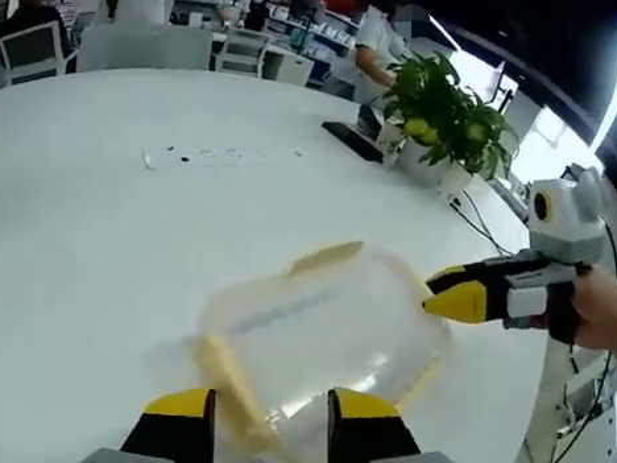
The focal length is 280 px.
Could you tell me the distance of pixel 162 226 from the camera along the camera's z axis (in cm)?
24.5

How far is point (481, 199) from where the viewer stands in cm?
100.9

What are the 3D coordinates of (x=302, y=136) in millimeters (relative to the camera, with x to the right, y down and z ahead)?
(-9, -201, 567)

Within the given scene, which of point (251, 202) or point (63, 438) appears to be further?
point (251, 202)

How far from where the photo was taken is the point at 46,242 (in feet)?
0.557

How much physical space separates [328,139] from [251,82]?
400 mm

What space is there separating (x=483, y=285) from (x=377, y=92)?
1295 mm

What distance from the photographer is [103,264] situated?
0.187 meters

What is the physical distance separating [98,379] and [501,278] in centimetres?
29.3

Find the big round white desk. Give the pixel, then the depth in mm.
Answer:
(53, 240), 175 mm

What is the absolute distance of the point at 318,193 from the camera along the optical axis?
40.7 centimetres

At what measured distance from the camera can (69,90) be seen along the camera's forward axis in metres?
0.403

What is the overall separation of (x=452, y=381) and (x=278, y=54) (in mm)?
3368

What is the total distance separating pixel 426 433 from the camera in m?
0.194

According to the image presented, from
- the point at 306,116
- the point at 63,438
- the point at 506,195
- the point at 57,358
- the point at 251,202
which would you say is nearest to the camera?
the point at 63,438

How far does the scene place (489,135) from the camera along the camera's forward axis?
515mm

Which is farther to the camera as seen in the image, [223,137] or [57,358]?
[223,137]

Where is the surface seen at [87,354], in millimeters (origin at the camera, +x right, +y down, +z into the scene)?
(-149, 81, 132)
